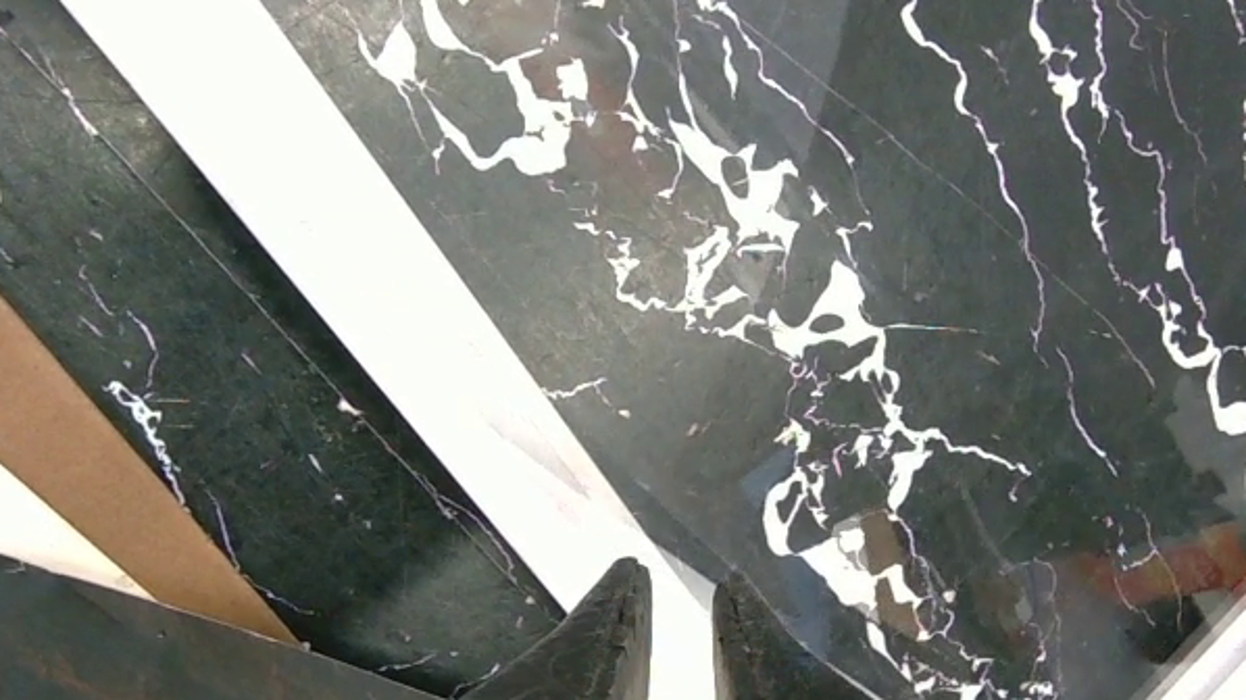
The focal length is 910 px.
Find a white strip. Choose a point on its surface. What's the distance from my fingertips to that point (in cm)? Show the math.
Where the fingertips would meet: pixel (676, 578), depth ≈ 14.9 cm
White strip: pixel (171, 15), depth ≈ 12.8 cm
Forward = object depth − fingertip depth = 12.8 − 14.9 = -2.1 cm
Right of the fingertips ≈ -7.2 cm
Down from the fingertips ≈ -8.3 cm
Straight-line distance = √(forward² + right² + down²) = √((-2.1)² + (-7.2)² + (-8.3)²) = 11.2 cm
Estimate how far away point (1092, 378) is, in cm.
26.9
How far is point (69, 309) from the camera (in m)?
0.153
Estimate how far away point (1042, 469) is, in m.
0.269
